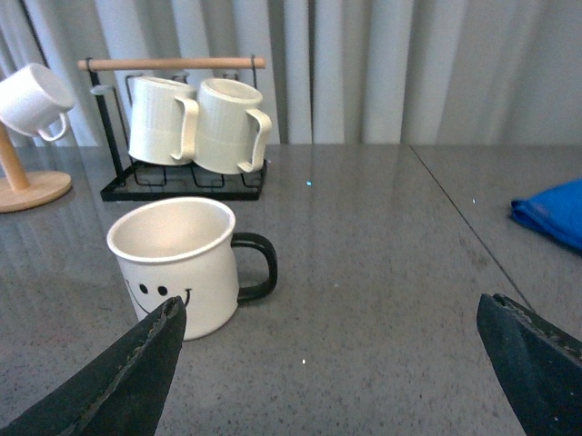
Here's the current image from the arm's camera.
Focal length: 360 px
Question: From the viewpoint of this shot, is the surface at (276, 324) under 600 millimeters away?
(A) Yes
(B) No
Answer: A

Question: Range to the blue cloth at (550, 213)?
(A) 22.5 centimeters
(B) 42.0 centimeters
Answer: B

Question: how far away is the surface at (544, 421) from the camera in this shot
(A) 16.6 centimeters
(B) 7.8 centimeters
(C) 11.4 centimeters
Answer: B

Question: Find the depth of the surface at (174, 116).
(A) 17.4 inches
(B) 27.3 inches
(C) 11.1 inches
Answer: A

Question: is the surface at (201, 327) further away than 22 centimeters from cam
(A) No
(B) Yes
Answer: B

